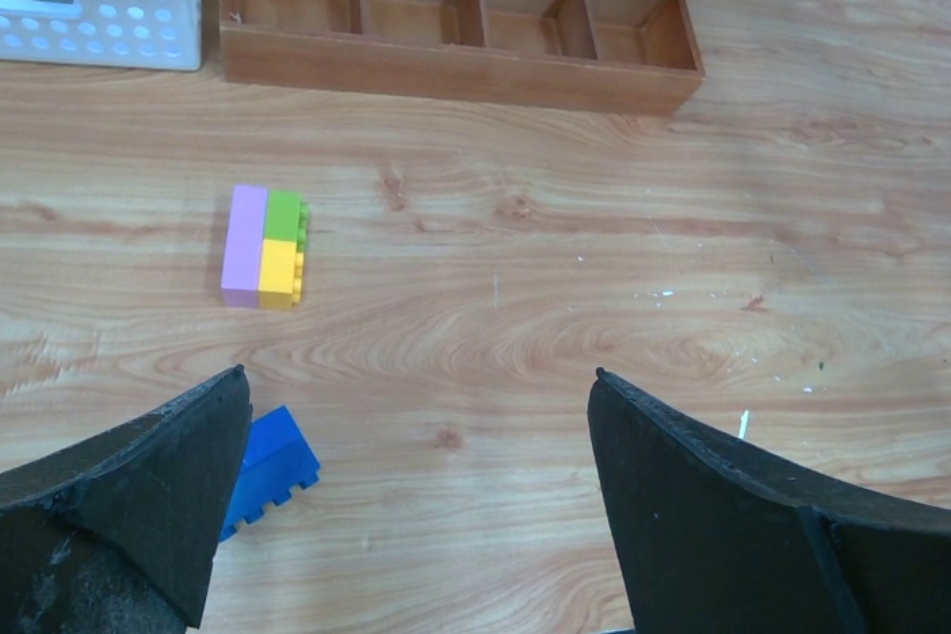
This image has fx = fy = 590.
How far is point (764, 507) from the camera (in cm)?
7.4
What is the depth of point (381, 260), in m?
0.380
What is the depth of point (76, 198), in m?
0.347
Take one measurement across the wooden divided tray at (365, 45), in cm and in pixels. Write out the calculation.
Physical size ≈ 34.6 cm
Edges: (222, 48), (696, 48)
Size in the image = 696 - 222 = 474 px
